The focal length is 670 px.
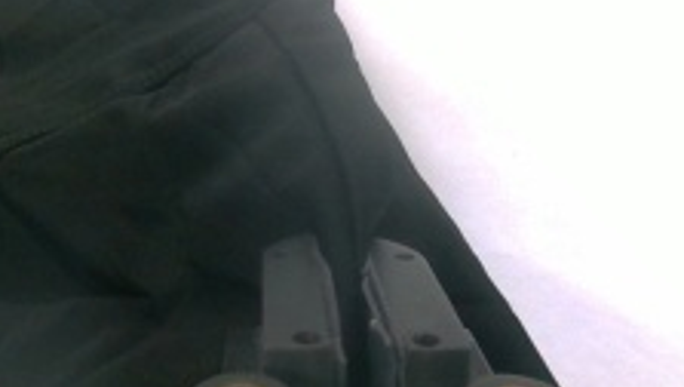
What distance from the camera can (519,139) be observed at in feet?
0.614

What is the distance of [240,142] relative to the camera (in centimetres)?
15.6

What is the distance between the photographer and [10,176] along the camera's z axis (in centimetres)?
16.2

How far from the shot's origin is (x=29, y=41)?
18.9cm

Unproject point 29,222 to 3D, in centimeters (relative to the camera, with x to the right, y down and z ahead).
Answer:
(-7.8, 0.7, 16.0)

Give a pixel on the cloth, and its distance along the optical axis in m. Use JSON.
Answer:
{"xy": [10, 191], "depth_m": 0.161}

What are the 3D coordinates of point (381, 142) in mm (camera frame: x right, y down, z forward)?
(8, -11, 151)

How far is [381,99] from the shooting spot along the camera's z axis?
20.0cm

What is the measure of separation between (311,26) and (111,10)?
59 mm

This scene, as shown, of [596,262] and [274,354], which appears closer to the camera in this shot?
[274,354]

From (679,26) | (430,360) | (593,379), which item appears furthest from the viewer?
(679,26)

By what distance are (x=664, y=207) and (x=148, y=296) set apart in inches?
5.01

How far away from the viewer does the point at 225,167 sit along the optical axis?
154 millimetres

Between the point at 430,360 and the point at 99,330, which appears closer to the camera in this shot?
the point at 430,360

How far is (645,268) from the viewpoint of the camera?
163 mm

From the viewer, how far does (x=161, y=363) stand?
0.139 metres

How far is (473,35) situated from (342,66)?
60 millimetres

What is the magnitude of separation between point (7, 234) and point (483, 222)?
12.1 cm
